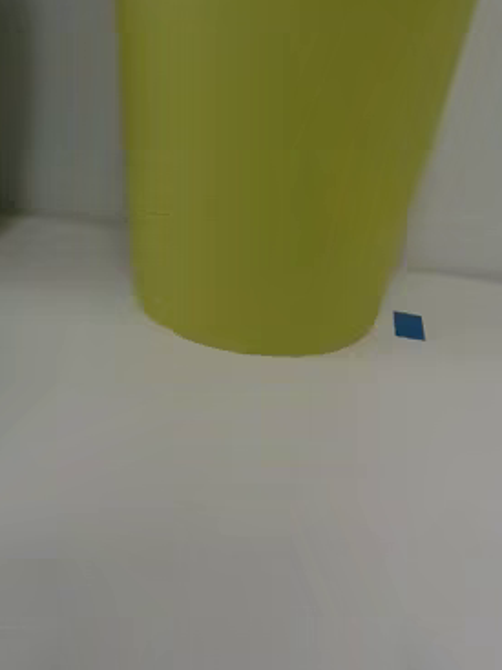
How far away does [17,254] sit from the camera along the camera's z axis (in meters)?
0.492

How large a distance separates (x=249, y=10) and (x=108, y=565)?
0.235 metres

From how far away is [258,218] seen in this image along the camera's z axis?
0.363 metres

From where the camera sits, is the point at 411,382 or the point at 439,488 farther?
the point at 411,382

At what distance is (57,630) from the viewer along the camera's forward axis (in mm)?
224

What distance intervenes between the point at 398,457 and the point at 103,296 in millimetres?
215

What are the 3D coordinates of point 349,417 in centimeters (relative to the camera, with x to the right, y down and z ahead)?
(4.9, 4.2, 35.7)

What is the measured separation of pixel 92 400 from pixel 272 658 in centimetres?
16.4

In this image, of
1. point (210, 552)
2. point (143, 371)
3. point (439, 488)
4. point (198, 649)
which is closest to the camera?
point (198, 649)

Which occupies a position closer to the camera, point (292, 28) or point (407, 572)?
point (407, 572)

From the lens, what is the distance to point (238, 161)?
350 mm

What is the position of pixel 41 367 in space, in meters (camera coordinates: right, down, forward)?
(-0.107, 0.017, 0.367)

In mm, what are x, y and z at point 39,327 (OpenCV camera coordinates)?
(-119, -3, 405)

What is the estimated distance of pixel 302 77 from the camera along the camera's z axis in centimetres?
32.6

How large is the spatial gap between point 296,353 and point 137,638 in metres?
0.212

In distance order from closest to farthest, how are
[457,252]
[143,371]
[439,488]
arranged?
[439,488] < [143,371] < [457,252]

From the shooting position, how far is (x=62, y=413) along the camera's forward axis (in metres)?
0.333

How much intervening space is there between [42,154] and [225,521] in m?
0.368

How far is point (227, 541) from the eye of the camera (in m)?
0.270

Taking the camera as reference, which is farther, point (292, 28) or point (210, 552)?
point (292, 28)

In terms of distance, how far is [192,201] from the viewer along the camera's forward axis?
369 mm

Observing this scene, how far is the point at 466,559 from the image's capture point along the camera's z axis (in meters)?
0.275

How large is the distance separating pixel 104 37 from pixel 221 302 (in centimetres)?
23.3
